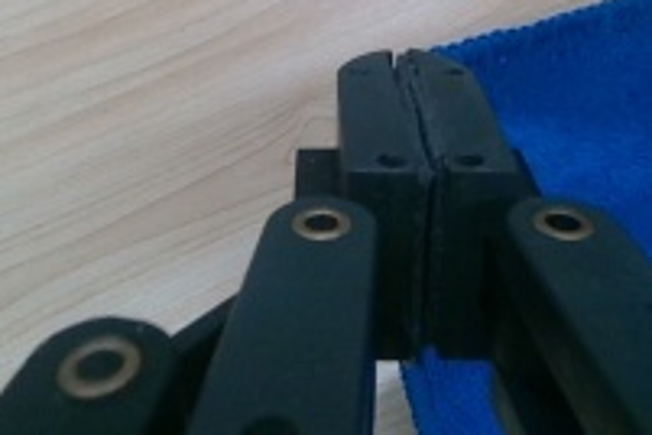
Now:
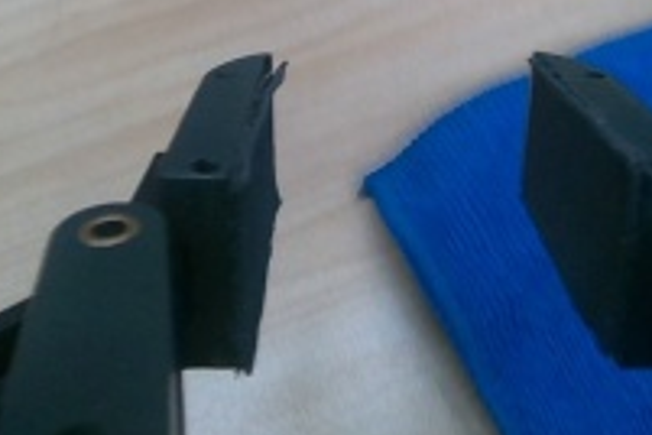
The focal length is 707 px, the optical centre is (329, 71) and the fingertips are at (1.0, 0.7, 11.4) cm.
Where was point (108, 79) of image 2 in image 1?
[28, 89]
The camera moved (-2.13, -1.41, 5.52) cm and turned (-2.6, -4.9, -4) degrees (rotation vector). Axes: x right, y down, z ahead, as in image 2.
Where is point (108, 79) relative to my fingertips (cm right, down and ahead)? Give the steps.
Match in image 1: (28, 89)
Lens distortion: small
With the camera's turn undone = (28, 89) rotated by (2.6, 4.9, 4) degrees = (98, 39)
Shift in y = 39 - 79 = -40 px
Pixels from centre = 39 - 71 = -32 px
Depth = (focal length * move down - pixels from centre * move ahead) / shift = (707 * (-1.41) - (-32) * 5.52) / (-40) = (-996.87 - (-176.64)) / (-40) = -820.23 / (-40) = 20.5 cm
Right of the camera = (x - centre x) * depth / focal length = (108 - 329) * 20.5 / 707 = -6.4 cm
Down from the camera = (y - centre y) * depth / focal length = (79 - 71) * 20.5 / 707 = 0.2 cm
From the fingertips = (right, down, depth) - fingertips = (-6.4, 0.2, 20.5) - (1.0, 0.7, 11.4) = (-7.4, -0.5, 9.1) cm
If I closed now, would that point be between the fingertips? no
